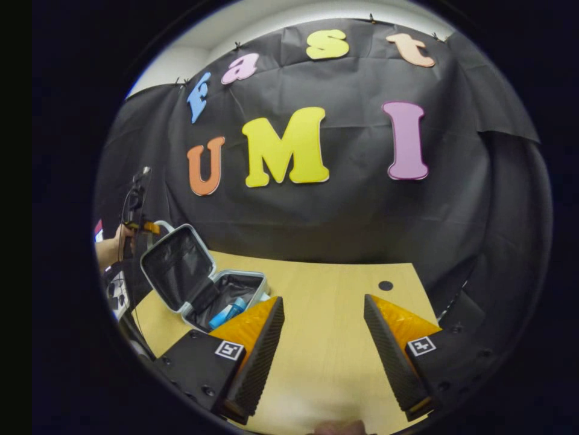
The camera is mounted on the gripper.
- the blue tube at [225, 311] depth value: 49 centimeters
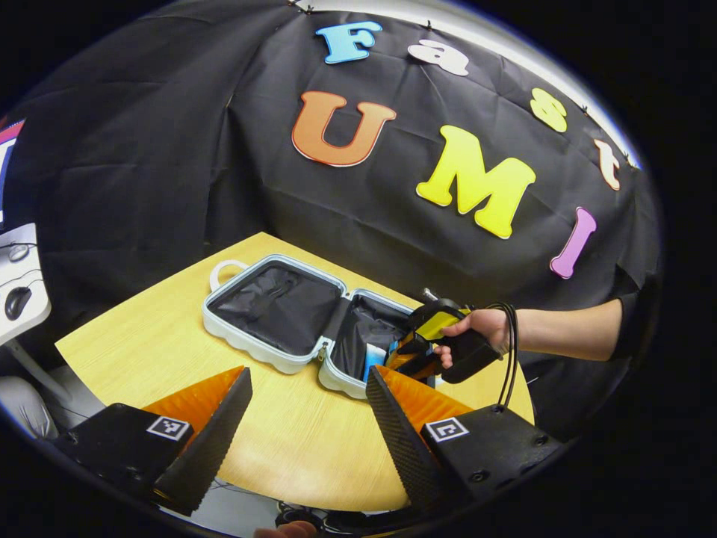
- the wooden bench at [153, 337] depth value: 28 centimeters
